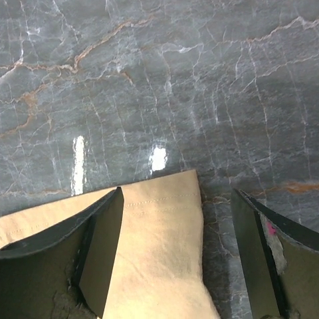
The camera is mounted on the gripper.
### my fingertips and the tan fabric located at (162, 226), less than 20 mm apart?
no

